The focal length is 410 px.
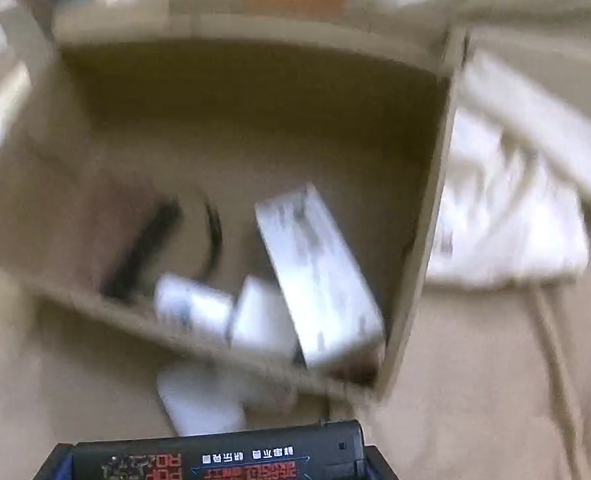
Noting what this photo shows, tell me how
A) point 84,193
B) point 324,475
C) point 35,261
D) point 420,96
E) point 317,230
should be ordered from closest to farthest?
point 324,475 → point 420,96 → point 317,230 → point 35,261 → point 84,193

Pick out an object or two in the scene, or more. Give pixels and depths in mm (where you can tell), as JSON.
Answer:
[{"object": "black lighter", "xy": [219, 472], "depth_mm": 92}, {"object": "box", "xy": [429, 215]}]

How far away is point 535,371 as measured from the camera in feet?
0.821

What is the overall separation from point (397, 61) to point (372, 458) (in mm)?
198

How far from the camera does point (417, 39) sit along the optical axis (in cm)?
35.1

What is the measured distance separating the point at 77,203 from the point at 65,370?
0.151 m

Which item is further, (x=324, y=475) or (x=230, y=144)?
(x=230, y=144)

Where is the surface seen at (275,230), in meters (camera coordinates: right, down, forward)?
(-0.013, -0.006, 0.277)

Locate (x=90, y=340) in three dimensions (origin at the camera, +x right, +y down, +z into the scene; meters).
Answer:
(-0.153, 0.071, 0.273)

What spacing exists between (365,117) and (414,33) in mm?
165

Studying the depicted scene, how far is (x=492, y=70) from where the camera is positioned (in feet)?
1.132

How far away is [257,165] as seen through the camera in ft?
1.042

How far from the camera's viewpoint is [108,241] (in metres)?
0.311

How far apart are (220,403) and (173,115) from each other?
238 mm

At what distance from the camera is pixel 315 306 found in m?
0.228

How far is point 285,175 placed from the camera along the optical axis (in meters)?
0.312

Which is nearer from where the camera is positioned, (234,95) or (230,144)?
(234,95)

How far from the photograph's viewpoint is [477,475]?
212mm
